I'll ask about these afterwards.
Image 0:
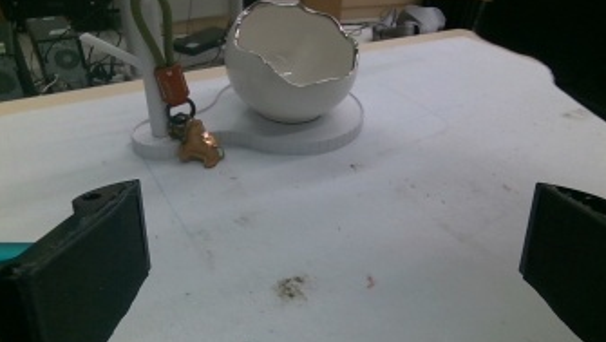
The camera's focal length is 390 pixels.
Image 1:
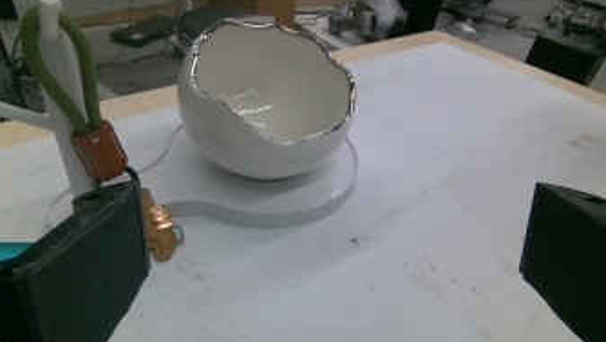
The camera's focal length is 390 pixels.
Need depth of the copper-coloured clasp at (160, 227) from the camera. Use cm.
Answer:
about 26.6 cm
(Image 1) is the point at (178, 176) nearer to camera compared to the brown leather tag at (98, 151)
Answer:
no
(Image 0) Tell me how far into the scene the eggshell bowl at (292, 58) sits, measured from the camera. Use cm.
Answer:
about 44.9 cm
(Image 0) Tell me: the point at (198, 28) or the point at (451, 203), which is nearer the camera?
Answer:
the point at (451, 203)
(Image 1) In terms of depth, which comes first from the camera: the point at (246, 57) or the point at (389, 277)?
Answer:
the point at (389, 277)
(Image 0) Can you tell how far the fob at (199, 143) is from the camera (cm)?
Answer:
about 36.7 cm
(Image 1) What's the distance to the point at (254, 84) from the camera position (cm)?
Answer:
about 34.4 cm
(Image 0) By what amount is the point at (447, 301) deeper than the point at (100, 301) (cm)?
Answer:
about 19.9 cm
